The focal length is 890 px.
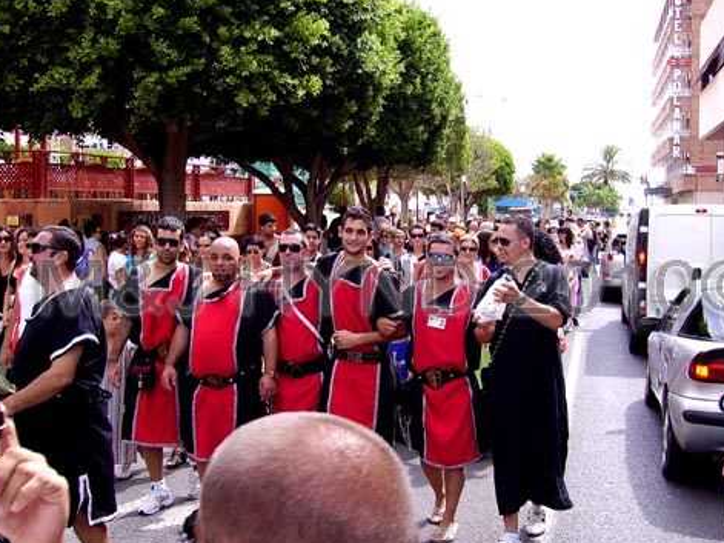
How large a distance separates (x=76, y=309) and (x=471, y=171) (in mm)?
51522

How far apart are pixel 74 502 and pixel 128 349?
8.96 feet

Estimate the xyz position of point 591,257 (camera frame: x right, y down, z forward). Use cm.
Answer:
(687, -42, 2662)

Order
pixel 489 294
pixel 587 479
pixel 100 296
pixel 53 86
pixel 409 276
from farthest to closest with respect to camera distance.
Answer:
pixel 53 86
pixel 409 276
pixel 100 296
pixel 587 479
pixel 489 294

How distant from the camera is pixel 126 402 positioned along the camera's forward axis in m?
6.18

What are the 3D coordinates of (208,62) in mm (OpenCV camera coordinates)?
(-2516, -3426, 14682)

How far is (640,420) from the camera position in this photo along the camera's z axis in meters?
8.44

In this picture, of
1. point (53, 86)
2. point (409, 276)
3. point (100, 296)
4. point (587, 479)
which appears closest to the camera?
point (587, 479)

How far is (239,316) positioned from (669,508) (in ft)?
10.1

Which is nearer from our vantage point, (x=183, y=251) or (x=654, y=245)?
(x=183, y=251)

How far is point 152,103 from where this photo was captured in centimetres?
1442

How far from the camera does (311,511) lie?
139 cm

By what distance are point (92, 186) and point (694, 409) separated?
63.7ft

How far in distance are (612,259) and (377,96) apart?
637 centimetres

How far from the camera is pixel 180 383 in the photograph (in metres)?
5.83

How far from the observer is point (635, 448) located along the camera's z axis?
741cm

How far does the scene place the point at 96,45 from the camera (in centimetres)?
1395

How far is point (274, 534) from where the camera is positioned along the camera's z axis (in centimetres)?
138

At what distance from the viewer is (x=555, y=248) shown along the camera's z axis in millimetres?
6053

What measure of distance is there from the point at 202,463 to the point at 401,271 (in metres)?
5.82

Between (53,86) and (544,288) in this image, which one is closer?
(544,288)

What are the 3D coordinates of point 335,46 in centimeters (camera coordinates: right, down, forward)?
(-49, -425, 1688)
